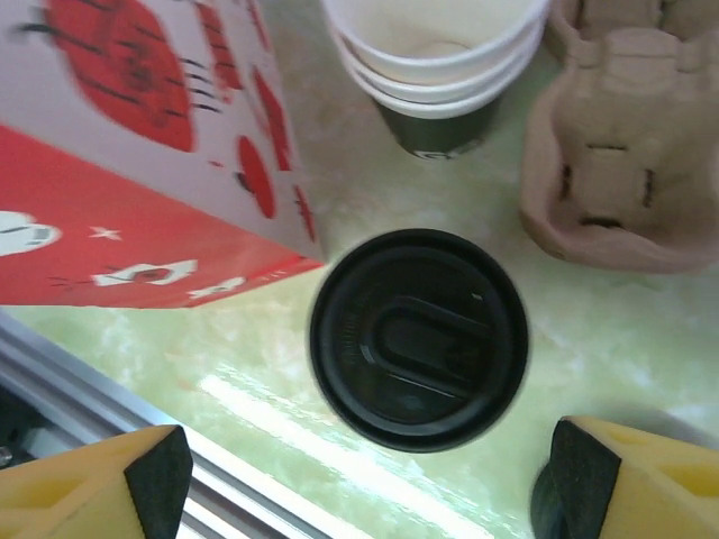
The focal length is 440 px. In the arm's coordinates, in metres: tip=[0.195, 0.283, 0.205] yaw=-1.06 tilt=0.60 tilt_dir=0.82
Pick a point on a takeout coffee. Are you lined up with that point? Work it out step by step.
Takeout coffee: at (419, 339)
Spot straight below the gripper: (409, 392)
Gap right in the picture ≈ 0.004 m
Gap up in the picture ≈ 0.020 m
Picture right, in the arm's axes = (cos(yaw), sin(yaw)) = (cos(-1.06), sin(-1.06)) = (0.489, -0.872)
Picture up, in the arm's axes = (-sin(yaw), cos(yaw)) = (0.872, 0.489)
Move = gap right × picture right + gap up × picture up = 0.004 × (0.489, -0.872) + 0.020 × (0.872, 0.489) = (0.019, 0.006) m
New position = tip + move = (0.195, 0.283) + (0.019, 0.006) = (0.214, 0.289) m
Length of the move = √(0.019² + 0.006²) = 0.01992 m
Lined up (within 0.02 m)? 0.01992 < 0.02, so yes
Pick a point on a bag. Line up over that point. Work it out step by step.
Bag: at (135, 168)
Spot straight below the gripper: (409, 392)
Gap right in the picture ≈ -0.057 m
Gap up in the picture ≈ 0.065 m
Picture right, in the arm's axes = (cos(yaw), sin(yaw)) = (cos(-1.06), sin(-1.06)) = (0.489, -0.872)
Picture up, in the arm's axes = (-sin(yaw), cos(yaw)) = (0.872, 0.489)
Move = gap right × picture right + gap up × picture up = -0.057 × (0.489, -0.872) + 0.065 × (0.872, 0.489) = (0.029, 0.081) m
New position = tip + move = (0.195, 0.283) + (0.029, 0.081) = (0.224, 0.364) m
Length of the move = √(0.029² + 0.081²) = 0.086 m
Already lined up (within 0.02 m)? 0.086 ≥ 0.02, so no
